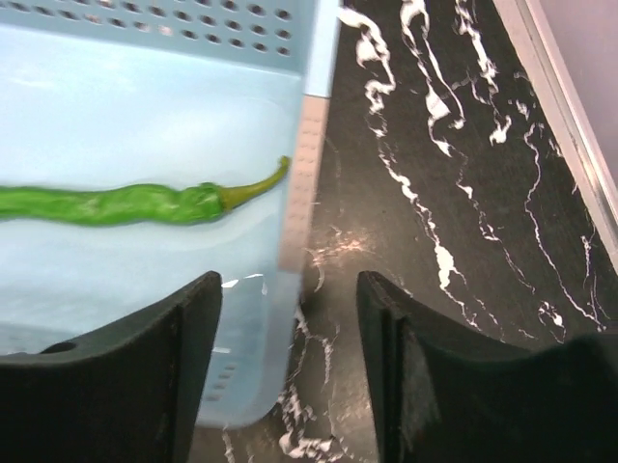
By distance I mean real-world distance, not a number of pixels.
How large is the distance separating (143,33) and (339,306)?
0.215m

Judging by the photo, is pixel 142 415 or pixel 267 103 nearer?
pixel 142 415

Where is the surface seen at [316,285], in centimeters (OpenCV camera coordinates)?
(0.4, 3.3, 24.4)

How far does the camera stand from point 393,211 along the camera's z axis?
252 millimetres

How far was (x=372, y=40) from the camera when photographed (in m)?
0.264

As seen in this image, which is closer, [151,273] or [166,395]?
[166,395]

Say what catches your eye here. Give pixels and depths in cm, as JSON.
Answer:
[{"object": "long green vegetable", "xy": [116, 204], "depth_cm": 22.3}]

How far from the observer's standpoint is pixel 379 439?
11.0 centimetres

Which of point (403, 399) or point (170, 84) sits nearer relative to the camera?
point (403, 399)

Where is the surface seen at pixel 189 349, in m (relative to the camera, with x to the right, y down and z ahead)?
(-0.034, 0.033, 0.108)

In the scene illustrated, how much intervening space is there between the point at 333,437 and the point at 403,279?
108 mm

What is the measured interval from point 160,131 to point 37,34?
0.348 feet

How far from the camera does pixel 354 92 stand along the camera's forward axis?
10.22 inches

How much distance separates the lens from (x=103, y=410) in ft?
0.205

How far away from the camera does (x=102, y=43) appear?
9.91 inches

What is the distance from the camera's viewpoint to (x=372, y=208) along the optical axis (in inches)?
9.91

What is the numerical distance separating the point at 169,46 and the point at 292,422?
255mm

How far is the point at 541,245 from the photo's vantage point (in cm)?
25.5
